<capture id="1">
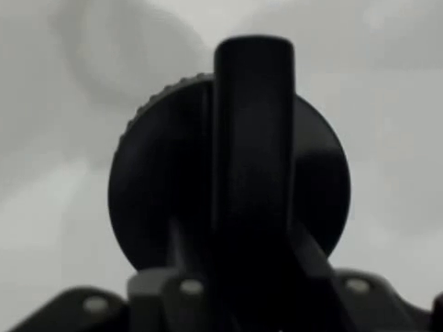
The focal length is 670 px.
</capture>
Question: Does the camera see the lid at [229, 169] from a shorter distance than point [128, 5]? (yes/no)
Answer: Yes

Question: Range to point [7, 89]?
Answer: 307mm

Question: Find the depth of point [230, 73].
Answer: 148mm

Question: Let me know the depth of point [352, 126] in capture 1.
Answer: 341mm

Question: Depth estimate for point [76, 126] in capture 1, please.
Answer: 319mm

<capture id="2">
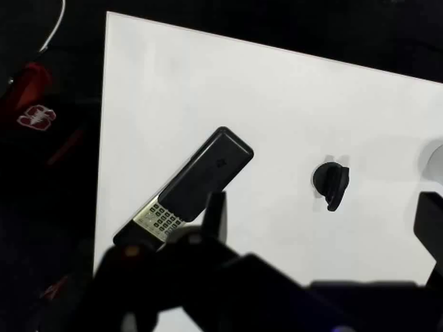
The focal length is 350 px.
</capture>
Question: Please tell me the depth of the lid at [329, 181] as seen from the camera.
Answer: 656mm

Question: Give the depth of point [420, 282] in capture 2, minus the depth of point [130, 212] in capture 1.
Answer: 632mm

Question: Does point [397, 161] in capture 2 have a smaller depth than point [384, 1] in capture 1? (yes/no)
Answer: No

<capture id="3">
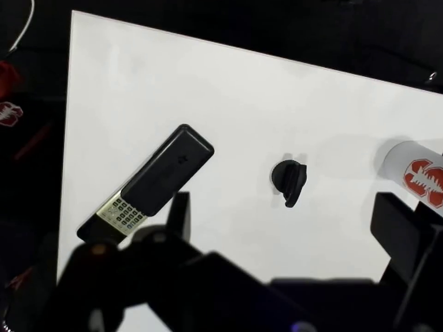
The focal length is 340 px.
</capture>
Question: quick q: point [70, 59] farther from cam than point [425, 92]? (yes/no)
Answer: No

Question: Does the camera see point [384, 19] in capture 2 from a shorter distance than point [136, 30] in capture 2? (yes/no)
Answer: No

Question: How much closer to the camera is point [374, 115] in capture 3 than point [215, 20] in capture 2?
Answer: 634mm

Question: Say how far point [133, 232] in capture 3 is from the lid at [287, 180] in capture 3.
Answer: 333mm

